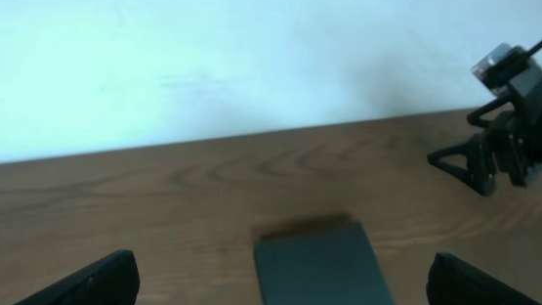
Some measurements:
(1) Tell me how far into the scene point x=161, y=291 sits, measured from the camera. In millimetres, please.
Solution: Around 581 millimetres.
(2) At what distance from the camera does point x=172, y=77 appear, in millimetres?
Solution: Around 674 millimetres.
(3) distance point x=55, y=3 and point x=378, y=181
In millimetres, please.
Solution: Around 724 millimetres.
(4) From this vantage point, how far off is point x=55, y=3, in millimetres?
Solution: Around 539 millimetres.
